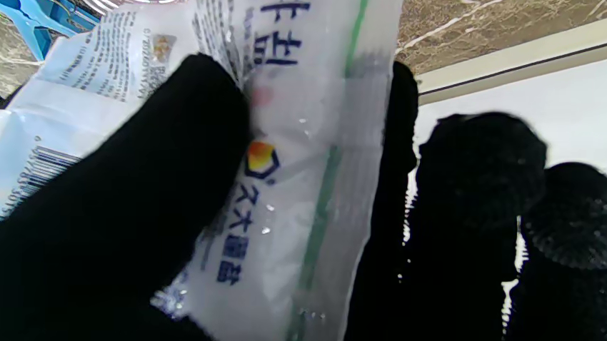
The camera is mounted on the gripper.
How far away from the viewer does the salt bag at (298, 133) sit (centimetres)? about 7.4 cm
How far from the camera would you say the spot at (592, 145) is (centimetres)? about 42.6 cm
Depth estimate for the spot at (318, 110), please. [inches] about 2.9 in
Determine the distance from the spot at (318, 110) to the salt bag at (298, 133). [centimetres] about 0.6 cm
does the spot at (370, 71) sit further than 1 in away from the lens yep
